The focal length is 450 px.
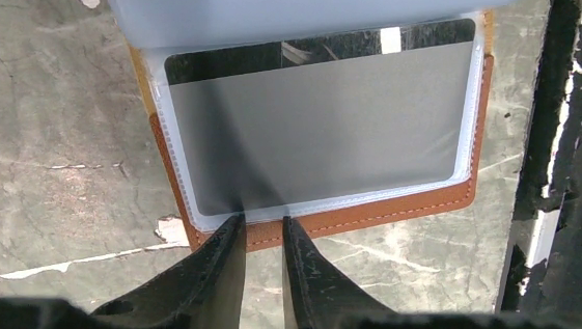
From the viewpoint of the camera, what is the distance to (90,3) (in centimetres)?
11.6

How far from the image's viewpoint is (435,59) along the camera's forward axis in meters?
0.129

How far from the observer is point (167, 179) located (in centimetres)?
14.4

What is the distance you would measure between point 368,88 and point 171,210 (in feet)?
0.247

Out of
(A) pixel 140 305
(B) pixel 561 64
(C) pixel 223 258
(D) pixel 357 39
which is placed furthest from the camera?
(B) pixel 561 64

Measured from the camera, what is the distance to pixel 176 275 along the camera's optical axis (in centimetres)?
9.2

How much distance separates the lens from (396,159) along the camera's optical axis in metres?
0.144

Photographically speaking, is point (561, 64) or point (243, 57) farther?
point (561, 64)

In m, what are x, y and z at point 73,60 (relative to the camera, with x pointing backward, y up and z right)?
(-0.122, 0.029, -0.060)

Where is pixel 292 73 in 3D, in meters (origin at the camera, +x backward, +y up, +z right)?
(-0.124, 0.025, 0.000)

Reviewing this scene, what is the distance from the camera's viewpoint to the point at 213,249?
0.109 meters

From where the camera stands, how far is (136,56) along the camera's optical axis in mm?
123

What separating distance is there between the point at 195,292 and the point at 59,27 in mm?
82

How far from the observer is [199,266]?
0.098m

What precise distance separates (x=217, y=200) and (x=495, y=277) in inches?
5.14

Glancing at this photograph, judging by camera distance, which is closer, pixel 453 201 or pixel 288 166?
pixel 288 166

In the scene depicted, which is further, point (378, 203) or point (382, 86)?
point (378, 203)

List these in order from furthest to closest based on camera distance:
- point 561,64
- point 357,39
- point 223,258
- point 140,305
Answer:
point 561,64
point 357,39
point 223,258
point 140,305

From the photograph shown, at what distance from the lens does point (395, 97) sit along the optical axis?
133 millimetres

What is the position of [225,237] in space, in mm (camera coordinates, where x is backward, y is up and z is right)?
(-119, -19, -17)

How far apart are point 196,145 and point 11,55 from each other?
0.179 feet
